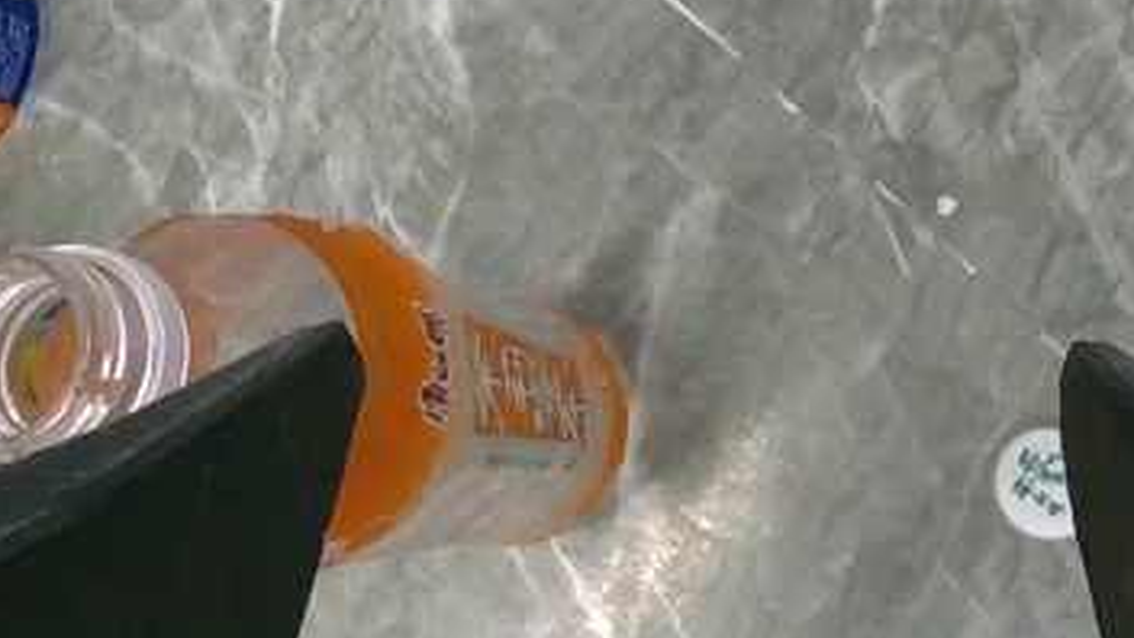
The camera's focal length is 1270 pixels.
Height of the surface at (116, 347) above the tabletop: 21.3 cm.
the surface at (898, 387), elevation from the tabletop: 0.0 cm.
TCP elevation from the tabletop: 21.5 cm.
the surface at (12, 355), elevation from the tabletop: 21.7 cm.
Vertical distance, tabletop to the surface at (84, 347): 21.7 cm.
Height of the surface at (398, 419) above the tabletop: 16.5 cm.
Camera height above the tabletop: 36.2 cm.
